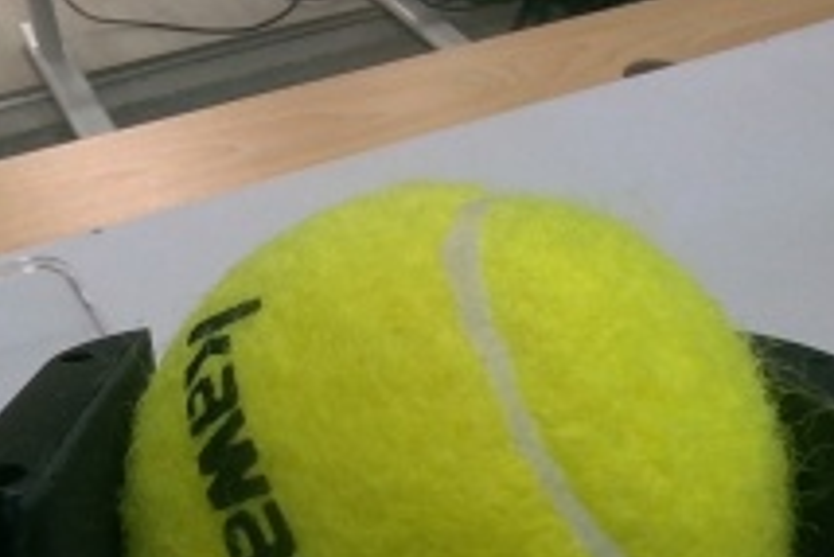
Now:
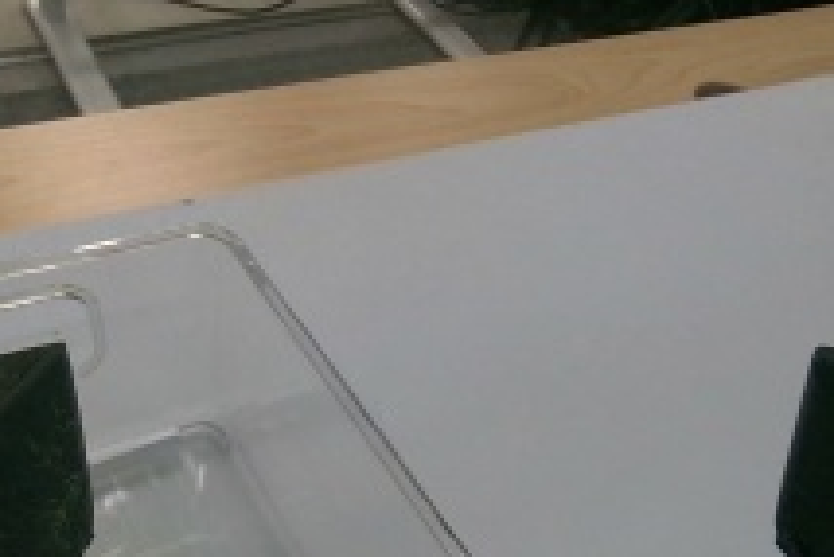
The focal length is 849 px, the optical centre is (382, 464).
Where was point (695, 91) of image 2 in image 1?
[624, 70]
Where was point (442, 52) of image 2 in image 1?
[430, 47]
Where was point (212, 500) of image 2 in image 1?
hidden
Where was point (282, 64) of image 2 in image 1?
[276, 78]
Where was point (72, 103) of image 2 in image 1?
[72, 136]
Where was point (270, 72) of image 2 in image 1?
[265, 87]
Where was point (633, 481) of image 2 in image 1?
hidden
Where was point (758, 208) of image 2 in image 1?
[670, 183]
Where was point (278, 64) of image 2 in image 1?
[272, 78]
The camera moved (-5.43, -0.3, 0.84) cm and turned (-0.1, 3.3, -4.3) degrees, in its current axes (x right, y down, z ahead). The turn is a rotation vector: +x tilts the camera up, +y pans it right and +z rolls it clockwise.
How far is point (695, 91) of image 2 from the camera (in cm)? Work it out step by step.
In image 1: (624, 70)
Lens distortion: small
With the camera's turn undone = (624, 70) rotated by (0.1, -3.3, 4.3) degrees = (600, 91)
Shift in x = 600 − 695 = -95 px
Pixels from centre = 600 − 382 = 218 px
Depth = (focal length × move right − pixels from centre × move ahead) / shift = (849 × (-5.43) − 218 × 0.84) / (-95) = (-4610.07 − 183.12) / (-95) = -4793.19 / (-95) = 50.5 cm
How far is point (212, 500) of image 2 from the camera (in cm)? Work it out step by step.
In image 1: hidden, so can't triangulate
Depth by eye ≈ 25.1 cm
